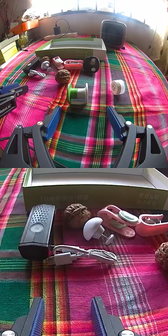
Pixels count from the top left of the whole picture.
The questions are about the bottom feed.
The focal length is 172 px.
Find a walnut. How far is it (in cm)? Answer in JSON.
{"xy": [77, 215], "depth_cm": 17.6}
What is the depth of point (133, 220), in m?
0.168
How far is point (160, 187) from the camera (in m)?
0.270
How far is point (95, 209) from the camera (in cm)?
21.9
